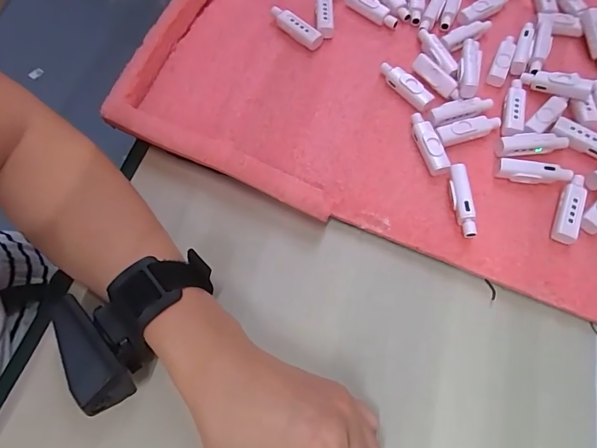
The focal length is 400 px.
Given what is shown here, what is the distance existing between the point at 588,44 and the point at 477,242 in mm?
244

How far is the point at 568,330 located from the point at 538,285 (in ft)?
0.12

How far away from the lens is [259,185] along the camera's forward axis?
0.970ft

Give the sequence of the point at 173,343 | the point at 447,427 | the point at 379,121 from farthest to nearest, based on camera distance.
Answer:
the point at 379,121
the point at 447,427
the point at 173,343

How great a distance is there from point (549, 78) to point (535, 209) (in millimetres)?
125

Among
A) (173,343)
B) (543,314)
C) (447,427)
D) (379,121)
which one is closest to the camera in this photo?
(173,343)

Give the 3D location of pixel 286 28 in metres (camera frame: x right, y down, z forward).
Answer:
(-0.011, -0.181, 0.367)

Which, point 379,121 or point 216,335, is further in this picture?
point 379,121

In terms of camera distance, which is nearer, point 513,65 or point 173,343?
point 173,343

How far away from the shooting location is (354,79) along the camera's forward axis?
0.35 meters

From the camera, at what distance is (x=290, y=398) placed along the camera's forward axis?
209 mm

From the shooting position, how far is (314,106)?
33.8 cm

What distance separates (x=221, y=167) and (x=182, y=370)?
147mm

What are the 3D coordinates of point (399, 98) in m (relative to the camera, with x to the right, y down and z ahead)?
(0.088, -0.109, 0.339)

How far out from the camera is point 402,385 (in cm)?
26.1

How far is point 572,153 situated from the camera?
1.031 ft

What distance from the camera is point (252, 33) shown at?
0.37 m

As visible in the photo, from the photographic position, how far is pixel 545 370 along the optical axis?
0.26 m

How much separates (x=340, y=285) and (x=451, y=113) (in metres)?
0.17

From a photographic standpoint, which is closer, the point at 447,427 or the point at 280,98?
the point at 447,427

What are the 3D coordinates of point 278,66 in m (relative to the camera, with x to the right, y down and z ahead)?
(-0.018, -0.142, 0.359)

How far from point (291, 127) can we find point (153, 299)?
0.17 meters

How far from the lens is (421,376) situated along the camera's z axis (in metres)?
0.26
